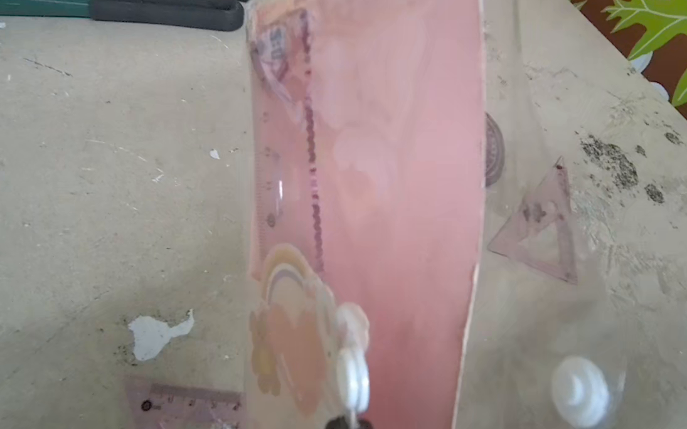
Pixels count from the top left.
Q1. Give me the range from the camera to pixel [93, 172]. Measure in meters. Roughly is fine.
A1. Roughly 0.25m

Q2. Kindly provide the distance between pixel [562, 417] and pixel [93, 172]. Measure in meters. Roughly is fine.
A2. Roughly 0.30m

Q3. I'd like to know which is nearer the camera: pixel [625, 301] or pixel [76, 295].
A3. Pixel [76, 295]

Q4. Given pixel [216, 372] and pixel [558, 173], return the one closer to the camera.
A4. Pixel [216, 372]

Q5. Measure pixel [216, 372] to pixel [588, 348], straight line. Measure in meters. Roughly is fine.
A5. Roughly 0.23m

Q6. Tell me the distance between pixel [625, 301] and pixel [558, 173]. Measure in meters. Roughly is fine.
A6. Roughly 0.11m

